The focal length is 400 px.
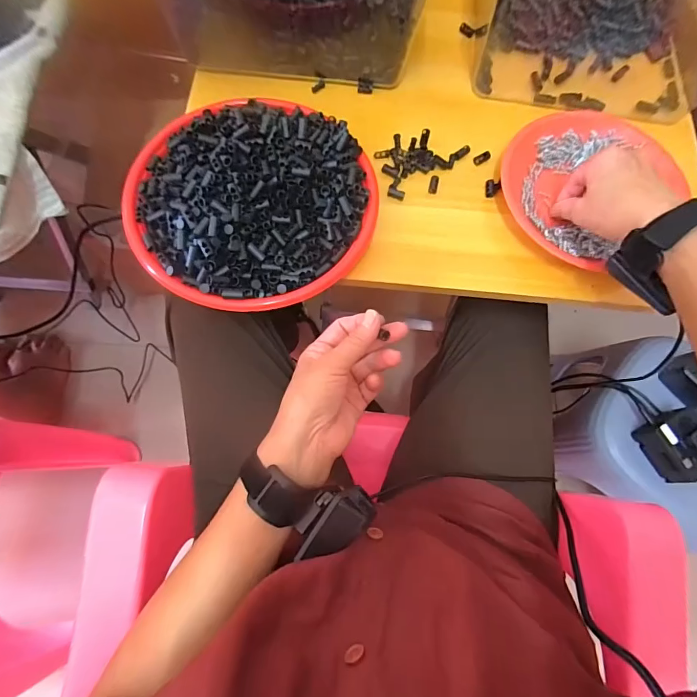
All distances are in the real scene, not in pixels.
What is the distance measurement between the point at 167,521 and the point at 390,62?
527 millimetres

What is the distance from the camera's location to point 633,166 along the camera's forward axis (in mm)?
336

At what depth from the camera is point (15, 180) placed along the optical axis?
42.8 cm

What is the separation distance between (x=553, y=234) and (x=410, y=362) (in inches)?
19.94

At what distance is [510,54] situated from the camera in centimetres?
49.1

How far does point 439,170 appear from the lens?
0.44 m

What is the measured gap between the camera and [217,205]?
0.36 metres

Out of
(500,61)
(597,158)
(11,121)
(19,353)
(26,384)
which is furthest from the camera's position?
(19,353)

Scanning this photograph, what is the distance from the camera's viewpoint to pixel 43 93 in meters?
0.64

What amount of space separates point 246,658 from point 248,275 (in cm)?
28.1

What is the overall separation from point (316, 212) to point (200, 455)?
278mm

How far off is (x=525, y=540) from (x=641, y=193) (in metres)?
0.32

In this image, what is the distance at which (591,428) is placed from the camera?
1.945 feet

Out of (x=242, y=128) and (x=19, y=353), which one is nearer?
(x=242, y=128)

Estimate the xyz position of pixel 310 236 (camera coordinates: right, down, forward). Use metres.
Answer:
(-0.036, -0.108, 0.389)

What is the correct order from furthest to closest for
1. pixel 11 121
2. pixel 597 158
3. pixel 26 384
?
pixel 26 384 > pixel 11 121 > pixel 597 158

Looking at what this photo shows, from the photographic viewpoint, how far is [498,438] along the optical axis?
46.7cm

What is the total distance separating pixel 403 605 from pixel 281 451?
0.436 feet

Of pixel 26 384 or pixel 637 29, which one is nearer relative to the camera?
pixel 637 29

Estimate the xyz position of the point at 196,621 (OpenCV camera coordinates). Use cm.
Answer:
(-10.3, 18.4, 27.2)

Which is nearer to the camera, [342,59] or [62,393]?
[342,59]

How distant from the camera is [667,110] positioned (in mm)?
483

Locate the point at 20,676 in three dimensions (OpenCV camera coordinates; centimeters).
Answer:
(-48.5, 48.4, 59.4)
